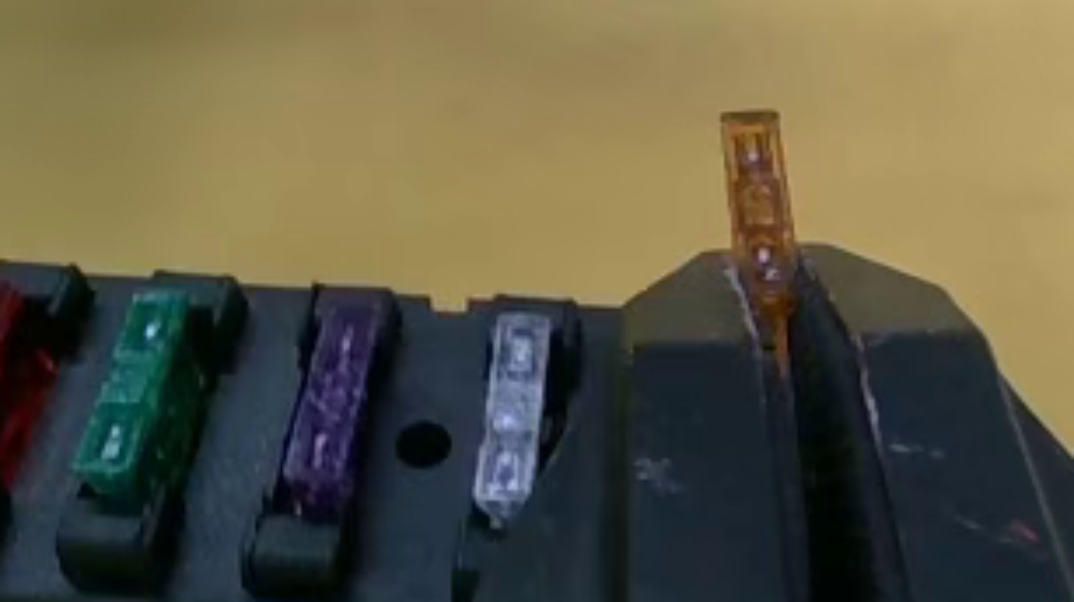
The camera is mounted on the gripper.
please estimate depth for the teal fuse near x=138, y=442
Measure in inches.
4.5
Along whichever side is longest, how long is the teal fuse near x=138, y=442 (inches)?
0.8
